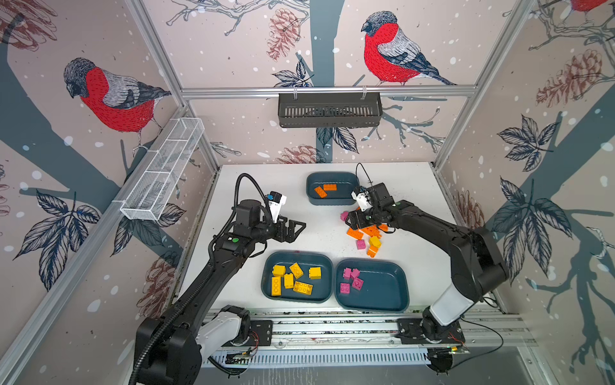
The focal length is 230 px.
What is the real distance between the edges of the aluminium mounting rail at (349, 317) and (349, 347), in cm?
8.3
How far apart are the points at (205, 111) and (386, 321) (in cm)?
111.2
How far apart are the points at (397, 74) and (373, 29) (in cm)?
20.2
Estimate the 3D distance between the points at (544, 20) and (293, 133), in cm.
94.5
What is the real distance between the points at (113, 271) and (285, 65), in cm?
88.1
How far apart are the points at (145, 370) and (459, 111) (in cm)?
131.8
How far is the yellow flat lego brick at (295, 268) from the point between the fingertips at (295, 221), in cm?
20.4
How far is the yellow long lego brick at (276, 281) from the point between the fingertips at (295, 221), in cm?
24.4
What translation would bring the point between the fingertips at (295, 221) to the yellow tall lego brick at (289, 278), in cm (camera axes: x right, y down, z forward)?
-2.6, 20.8, 3.8
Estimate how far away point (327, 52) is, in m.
0.89
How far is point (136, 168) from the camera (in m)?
0.73
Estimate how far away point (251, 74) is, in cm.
93.0
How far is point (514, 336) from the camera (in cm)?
74.3
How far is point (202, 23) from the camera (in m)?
0.81
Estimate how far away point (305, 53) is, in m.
0.89
